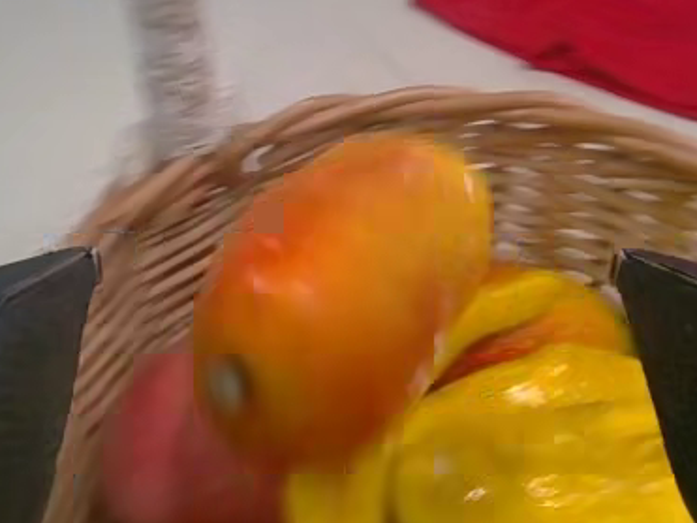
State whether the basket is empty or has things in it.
It has things in it

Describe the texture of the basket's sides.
Woven, like wicker

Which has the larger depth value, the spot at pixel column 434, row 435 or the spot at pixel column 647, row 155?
The spot at pixel column 647, row 155, it's more distant.

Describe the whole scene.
A brown woven basket holding fruit-like items sits on a pale surface, with an orange-yellow one on top, a glossy yellow one beside it and a red one below. Dark gripper fingers show at the left and right edges, and a piece of red material lies in the upper right corner. The picture is somewhat blurry.

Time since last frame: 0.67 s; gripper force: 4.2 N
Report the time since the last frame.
The time since the last frame is 0.67 s.

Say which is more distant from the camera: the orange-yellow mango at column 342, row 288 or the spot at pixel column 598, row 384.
The spot at pixel column 598, row 384, by depth.

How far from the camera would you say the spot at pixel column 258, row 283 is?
Maybe 0.111 metres.

